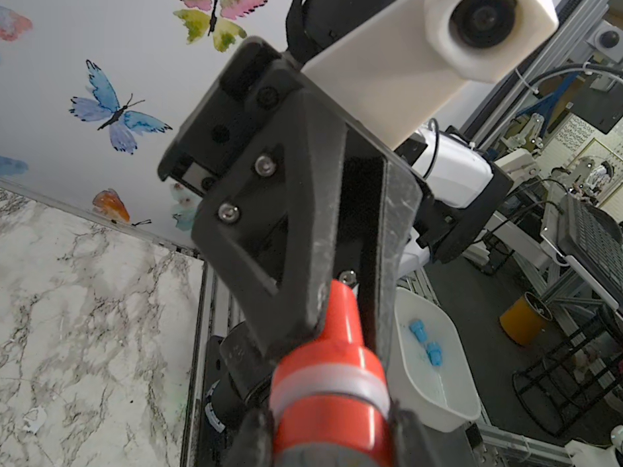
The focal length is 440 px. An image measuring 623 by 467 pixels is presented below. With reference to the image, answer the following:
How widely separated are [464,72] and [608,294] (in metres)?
0.545

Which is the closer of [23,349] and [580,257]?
[23,349]

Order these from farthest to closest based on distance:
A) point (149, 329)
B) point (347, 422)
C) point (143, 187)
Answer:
1. point (143, 187)
2. point (149, 329)
3. point (347, 422)

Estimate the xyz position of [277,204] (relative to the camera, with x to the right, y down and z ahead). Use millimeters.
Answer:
(-10, -9, 141)

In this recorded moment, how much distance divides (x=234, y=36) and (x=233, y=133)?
52.5 centimetres

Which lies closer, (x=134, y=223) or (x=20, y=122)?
(x=20, y=122)

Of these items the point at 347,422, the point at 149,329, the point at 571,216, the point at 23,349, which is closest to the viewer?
the point at 347,422

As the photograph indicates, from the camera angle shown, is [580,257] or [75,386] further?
[580,257]

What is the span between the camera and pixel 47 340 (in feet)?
1.766

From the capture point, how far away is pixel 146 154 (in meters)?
0.717

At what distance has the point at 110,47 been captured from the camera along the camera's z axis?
60.8 cm

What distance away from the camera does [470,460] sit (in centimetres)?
79.3

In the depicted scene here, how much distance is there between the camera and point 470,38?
12.6 centimetres

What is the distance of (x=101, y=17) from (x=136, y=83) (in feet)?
0.309

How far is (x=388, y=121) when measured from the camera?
164 millimetres

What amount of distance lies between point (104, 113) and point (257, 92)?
616 mm

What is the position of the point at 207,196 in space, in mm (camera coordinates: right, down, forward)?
(-36, -13, 156)

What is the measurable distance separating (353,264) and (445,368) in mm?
841

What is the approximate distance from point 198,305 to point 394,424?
2.083 feet

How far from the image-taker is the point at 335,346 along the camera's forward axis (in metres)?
0.101

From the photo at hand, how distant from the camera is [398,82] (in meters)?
0.153

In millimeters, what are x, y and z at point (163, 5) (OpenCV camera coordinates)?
(-200, -292, 580)

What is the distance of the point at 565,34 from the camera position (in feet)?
2.015
